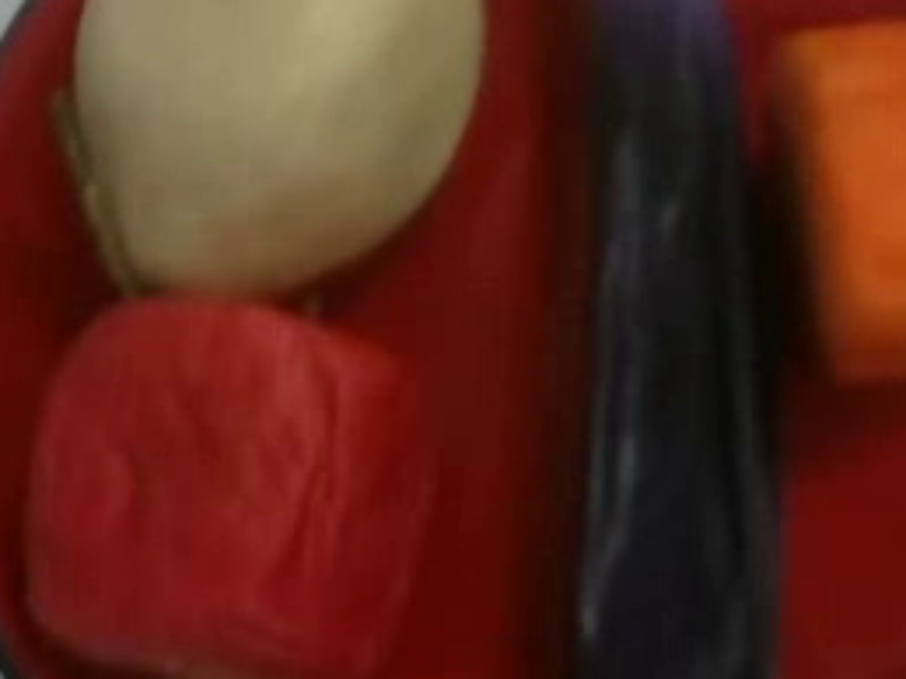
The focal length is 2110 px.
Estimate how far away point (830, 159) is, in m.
0.358
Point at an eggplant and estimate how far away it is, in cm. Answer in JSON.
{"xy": [676, 617], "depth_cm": 35.5}
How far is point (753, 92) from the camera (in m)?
0.420
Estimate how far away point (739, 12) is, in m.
0.427
